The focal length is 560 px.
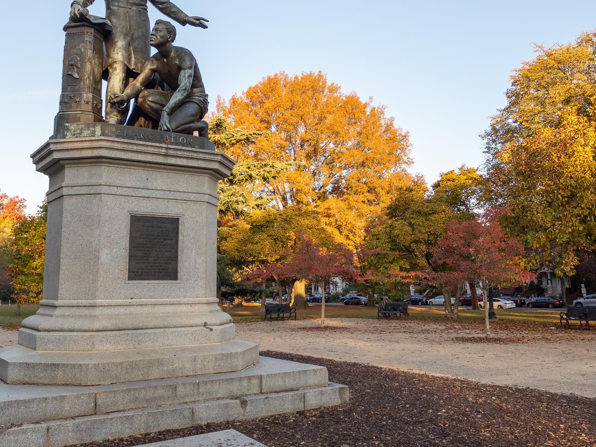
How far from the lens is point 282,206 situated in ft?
106

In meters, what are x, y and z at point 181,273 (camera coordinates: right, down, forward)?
(-1.41, 0.59, 6.81)

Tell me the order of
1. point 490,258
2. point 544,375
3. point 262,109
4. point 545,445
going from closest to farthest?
point 545,445
point 544,375
point 490,258
point 262,109

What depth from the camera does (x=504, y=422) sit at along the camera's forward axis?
585 centimetres

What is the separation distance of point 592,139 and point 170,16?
1738 cm

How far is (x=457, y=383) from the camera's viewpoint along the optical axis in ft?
27.4

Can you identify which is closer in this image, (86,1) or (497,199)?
(86,1)

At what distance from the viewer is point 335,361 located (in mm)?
10741

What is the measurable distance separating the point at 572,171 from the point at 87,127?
18131 millimetres

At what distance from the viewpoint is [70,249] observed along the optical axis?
6.31 m

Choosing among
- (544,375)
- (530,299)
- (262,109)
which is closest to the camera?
(544,375)

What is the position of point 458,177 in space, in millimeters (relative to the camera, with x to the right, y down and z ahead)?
(9141, -2717, 32452)

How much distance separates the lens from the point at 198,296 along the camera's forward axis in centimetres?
692

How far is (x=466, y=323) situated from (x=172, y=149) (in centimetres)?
2179

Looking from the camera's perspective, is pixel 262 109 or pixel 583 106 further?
pixel 262 109

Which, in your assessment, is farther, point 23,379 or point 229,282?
point 229,282

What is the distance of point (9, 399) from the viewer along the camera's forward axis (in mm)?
4846

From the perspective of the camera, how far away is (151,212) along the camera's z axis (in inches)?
263

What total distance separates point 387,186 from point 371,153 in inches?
83.0

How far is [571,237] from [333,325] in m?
9.53

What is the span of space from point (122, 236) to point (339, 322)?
19729mm

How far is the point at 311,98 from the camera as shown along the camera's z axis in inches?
1272

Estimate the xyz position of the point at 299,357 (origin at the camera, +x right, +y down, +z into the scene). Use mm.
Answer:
(11, 2630, 11528)
